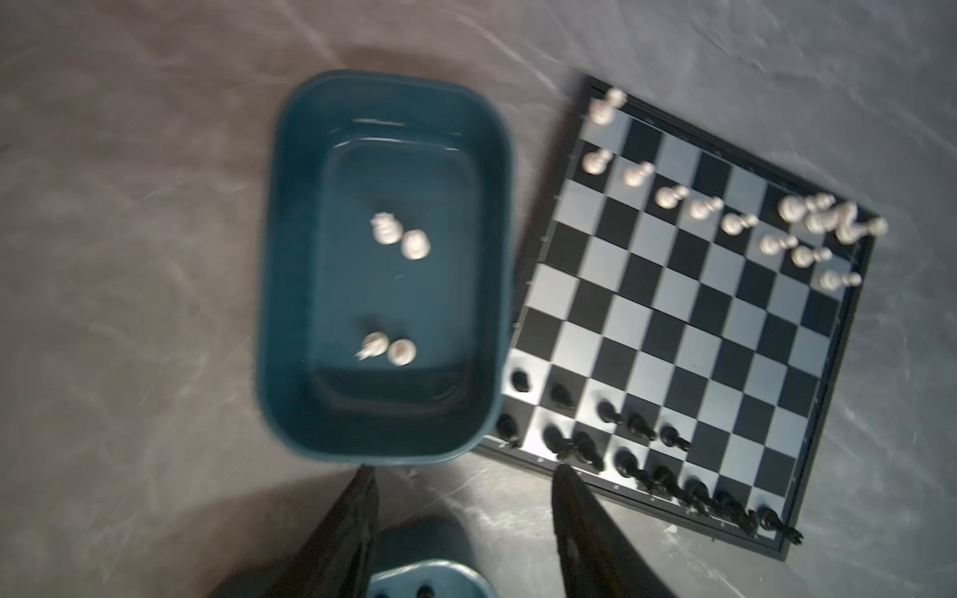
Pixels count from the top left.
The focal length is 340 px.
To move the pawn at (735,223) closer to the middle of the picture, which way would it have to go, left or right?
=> Left
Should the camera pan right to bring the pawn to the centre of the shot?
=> Yes
